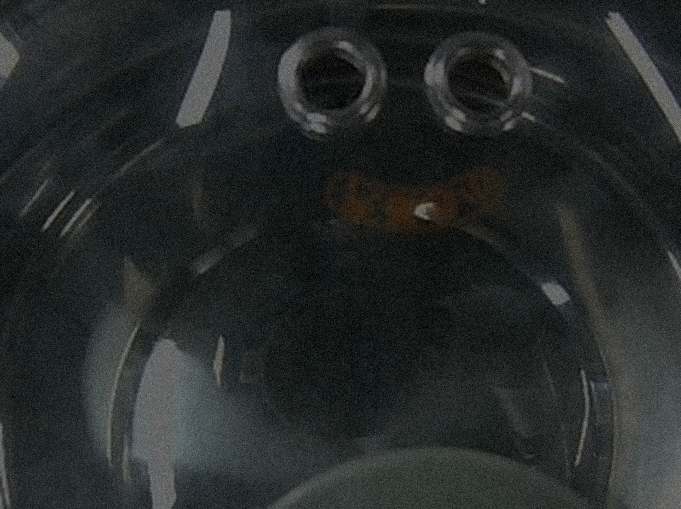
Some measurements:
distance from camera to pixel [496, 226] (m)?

~0.252 m.

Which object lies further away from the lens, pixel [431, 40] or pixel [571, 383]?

Pixel [571, 383].

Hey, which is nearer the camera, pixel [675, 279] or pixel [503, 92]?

Pixel [503, 92].

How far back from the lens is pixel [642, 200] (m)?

~0.232 m.

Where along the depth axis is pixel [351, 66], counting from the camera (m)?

~0.196 m.

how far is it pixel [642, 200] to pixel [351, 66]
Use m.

~0.080 m.

